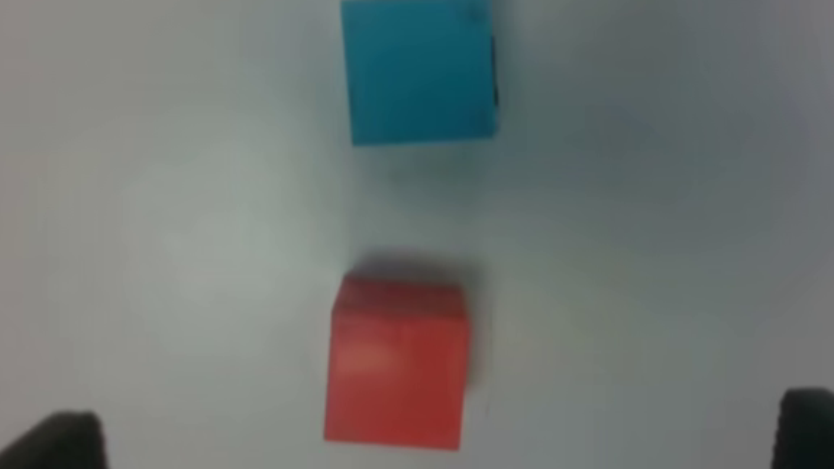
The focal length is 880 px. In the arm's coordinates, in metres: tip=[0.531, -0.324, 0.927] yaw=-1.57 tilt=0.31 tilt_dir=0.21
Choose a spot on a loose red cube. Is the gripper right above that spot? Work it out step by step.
Loose red cube: pixel (396, 364)
Where the gripper would land: (426, 265)
Offset right in the image ≈ -0.009 m
Offset up in the image ≈ -0.023 m
Image right, in the arm's axes = (cos(yaw), sin(yaw)) = (cos(-1.57), sin(-1.57)) = (0.001, -1.000)
Image up, in the arm's axes = (-sin(yaw), cos(yaw)) = (1.000, 0.001)
Move = offset right * image right + offset up * image up = -0.009 * (0.001, -1.000) + (-0.023) * (1.000, 0.001) = (-0.023, 0.009) m
Goal = tip + move = (0.531, -0.324) + (-0.023, 0.009) = (0.508, -0.315) m
Length of the move = sqrt((-0.023)^2 + 0.009^2) = 0.025 m
Lined up (within 0.02 m)? 0.025 >= 0.02, so no
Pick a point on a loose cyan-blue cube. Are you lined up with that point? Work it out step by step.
Loose cyan-blue cube: pixel (420, 67)
Where the gripper would land: (426, 265)
Offset right in the image ≈ -0.003 m
Offset up in the image ≈ 0.060 m
Image right, in the arm's axes = (cos(yaw), sin(yaw)) = (cos(-1.57), sin(-1.57)) = (0.001, -1.000)
Image up, in the arm's axes = (-sin(yaw), cos(yaw)) = (1.000, 0.001)
Move = offset right * image right + offset up * image up = -0.003 * (0.001, -1.000) + 0.060 * (1.000, 0.001) = (0.060, 0.003) m
Goal = tip + move = (0.531, -0.324) + (0.060, 0.003) = (0.591, -0.321) m
Length of the move = sqrt(0.060^2 + 0.003^2) = 0.060 m
Lined up (within 0.02 m)? 0.060 >= 0.02, so no
